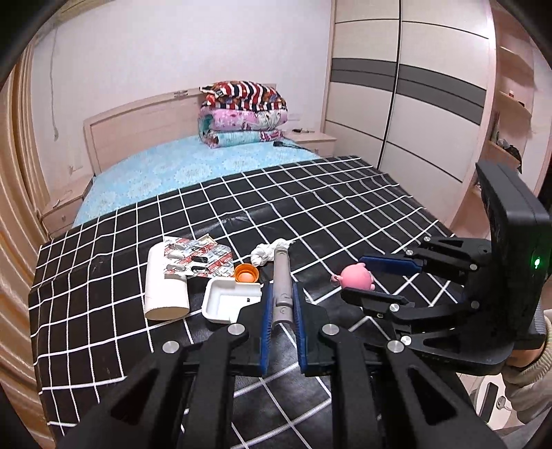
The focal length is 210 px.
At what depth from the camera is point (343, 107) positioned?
188.5 cm

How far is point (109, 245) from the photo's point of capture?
270mm

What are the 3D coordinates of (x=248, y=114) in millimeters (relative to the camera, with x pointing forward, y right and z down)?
(1347, -242, -880)

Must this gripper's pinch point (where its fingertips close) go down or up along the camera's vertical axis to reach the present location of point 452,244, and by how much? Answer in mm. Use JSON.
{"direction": "up", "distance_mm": 28}

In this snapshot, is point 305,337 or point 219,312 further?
point 219,312

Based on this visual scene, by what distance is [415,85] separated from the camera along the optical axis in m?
1.140

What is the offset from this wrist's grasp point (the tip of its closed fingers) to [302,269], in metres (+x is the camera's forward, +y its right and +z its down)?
(0.146, 0.027, 0.009)

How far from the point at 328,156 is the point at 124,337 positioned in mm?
2171

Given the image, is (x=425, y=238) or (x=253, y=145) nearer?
(x=425, y=238)

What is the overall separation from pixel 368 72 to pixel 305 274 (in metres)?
2.128

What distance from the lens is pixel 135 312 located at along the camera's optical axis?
200 millimetres

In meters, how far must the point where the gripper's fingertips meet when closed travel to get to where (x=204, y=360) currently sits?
0.077

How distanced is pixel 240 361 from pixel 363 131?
2204 mm

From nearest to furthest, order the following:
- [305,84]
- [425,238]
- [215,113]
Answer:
[425,238] < [215,113] < [305,84]

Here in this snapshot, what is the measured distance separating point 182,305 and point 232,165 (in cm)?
106.8

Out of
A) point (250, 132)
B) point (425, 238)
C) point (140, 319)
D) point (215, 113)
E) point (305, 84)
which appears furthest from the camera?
point (305, 84)

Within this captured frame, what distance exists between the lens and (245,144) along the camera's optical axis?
1466 mm

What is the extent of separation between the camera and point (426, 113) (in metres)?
1.186

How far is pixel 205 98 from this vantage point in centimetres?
131.5

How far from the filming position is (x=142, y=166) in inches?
46.29

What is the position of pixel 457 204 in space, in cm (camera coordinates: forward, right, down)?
(122.6, 138.6, -25.1)

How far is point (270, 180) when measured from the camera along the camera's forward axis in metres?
0.445

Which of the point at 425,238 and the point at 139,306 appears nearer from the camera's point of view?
the point at 425,238

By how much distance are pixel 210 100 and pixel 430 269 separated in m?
1.539

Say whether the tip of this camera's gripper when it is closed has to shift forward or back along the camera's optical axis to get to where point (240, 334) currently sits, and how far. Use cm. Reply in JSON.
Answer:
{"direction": "back", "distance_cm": 5.6}

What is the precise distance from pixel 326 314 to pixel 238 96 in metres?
1.581

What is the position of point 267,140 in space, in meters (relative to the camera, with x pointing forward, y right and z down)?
(1.546, -0.115, -0.749)
